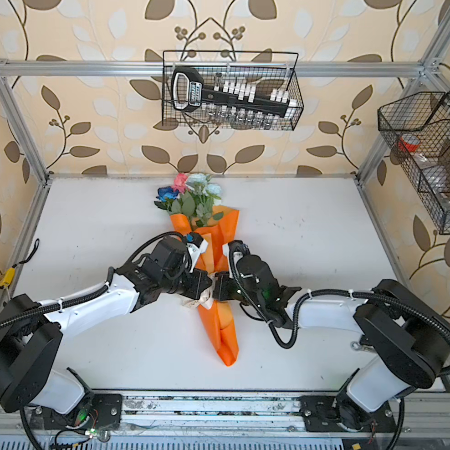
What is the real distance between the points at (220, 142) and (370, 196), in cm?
59.7
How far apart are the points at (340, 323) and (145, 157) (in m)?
0.851
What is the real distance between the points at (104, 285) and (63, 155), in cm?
78.1
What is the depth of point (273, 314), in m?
0.680
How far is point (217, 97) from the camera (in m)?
0.864
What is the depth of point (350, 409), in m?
0.648
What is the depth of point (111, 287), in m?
0.580
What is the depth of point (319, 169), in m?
1.256
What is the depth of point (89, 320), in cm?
52.0
